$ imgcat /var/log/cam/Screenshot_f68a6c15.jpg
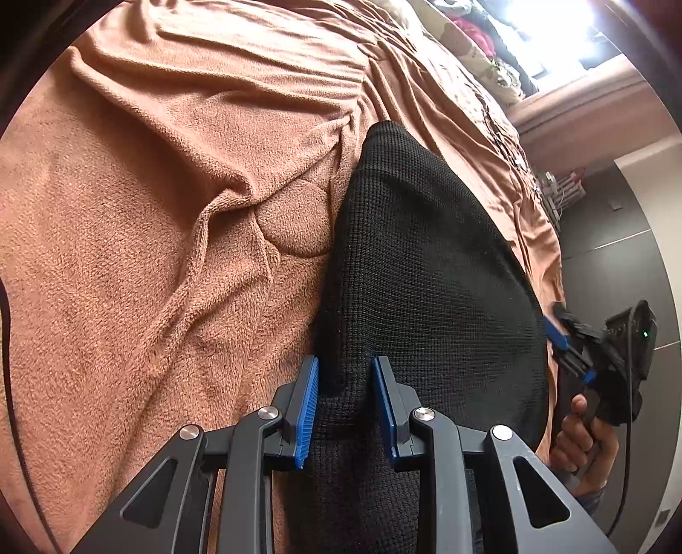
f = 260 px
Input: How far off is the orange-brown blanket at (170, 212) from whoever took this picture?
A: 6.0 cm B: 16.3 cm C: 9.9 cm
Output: C
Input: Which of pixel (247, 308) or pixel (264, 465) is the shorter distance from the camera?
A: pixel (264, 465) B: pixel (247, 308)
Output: A
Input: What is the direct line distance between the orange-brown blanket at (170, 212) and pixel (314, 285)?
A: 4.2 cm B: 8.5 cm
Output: B
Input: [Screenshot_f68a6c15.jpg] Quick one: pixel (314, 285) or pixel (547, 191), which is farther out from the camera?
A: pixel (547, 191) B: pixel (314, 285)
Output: A
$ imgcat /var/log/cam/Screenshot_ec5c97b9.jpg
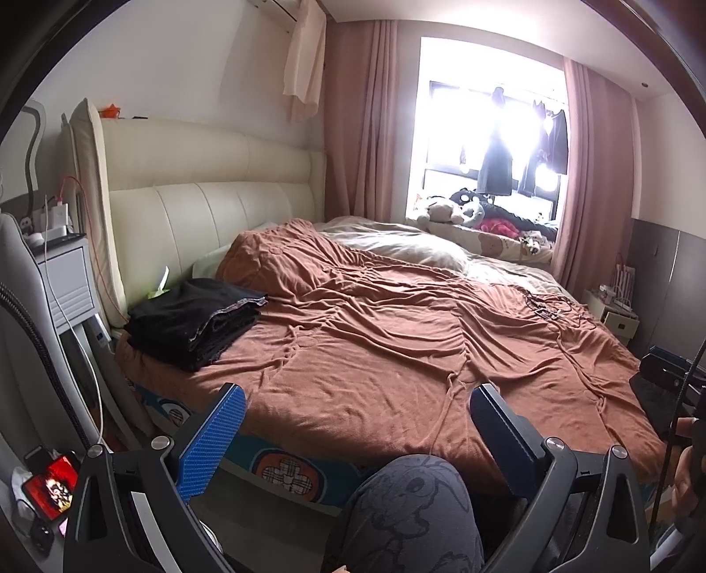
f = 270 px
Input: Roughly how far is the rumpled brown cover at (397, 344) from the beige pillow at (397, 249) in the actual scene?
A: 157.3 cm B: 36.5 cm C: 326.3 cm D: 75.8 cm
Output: D
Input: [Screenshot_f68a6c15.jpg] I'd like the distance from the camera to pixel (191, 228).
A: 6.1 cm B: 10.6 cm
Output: B
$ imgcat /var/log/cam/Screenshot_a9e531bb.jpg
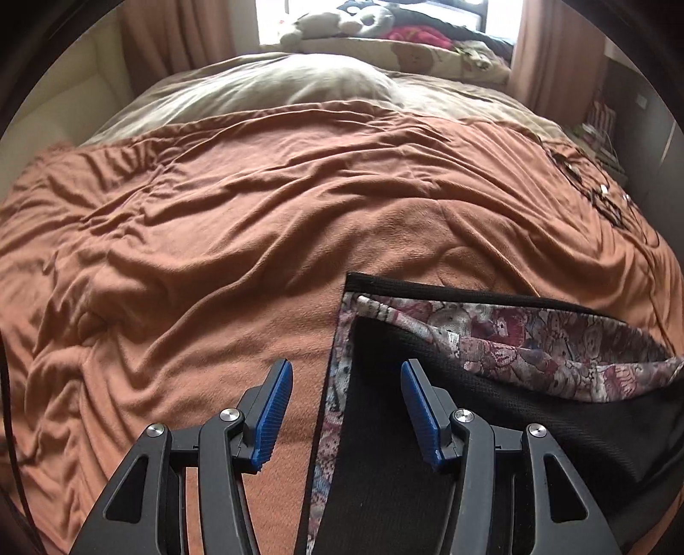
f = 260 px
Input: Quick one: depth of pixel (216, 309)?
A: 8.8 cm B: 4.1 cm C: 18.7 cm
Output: C
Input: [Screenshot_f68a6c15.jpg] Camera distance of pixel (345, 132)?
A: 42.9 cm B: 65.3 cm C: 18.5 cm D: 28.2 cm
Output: C
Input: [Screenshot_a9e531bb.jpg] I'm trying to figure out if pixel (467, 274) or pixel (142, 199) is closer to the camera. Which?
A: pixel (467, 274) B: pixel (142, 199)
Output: A
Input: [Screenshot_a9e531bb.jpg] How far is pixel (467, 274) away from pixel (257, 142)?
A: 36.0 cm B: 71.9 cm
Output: A
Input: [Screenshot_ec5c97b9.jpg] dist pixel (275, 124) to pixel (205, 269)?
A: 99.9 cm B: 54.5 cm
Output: A
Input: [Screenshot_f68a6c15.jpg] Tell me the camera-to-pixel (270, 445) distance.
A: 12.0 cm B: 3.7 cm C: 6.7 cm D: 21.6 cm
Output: C
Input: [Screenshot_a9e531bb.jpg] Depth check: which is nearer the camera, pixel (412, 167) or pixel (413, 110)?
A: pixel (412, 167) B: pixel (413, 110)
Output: A
